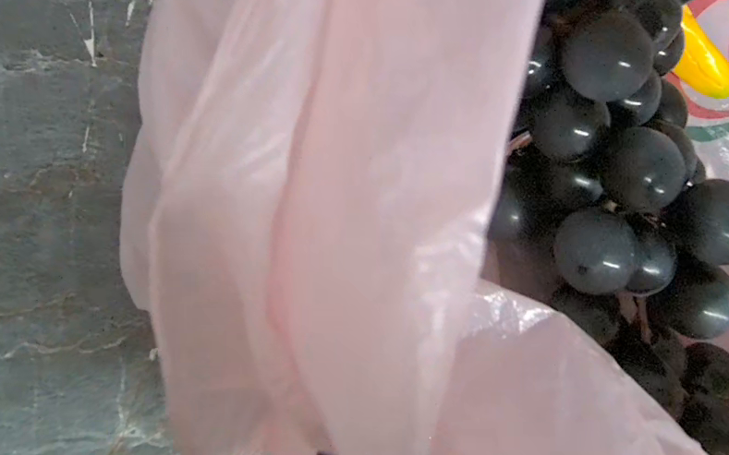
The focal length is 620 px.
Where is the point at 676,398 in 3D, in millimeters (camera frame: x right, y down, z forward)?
(77, 38, 163)

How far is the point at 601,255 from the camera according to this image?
149 millimetres

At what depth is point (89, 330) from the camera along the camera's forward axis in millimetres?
148

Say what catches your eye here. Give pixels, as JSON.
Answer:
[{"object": "plastic bag", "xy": [351, 64]}]

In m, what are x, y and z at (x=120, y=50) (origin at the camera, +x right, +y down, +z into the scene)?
(-0.059, -0.041, 0.147)

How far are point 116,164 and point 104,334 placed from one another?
36mm

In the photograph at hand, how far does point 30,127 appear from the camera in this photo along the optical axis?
14.2cm

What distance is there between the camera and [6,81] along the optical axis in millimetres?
140

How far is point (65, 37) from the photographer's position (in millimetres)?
143

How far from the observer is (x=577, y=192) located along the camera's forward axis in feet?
0.513

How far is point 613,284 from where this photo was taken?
0.496 feet

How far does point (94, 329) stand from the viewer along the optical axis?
0.486 ft
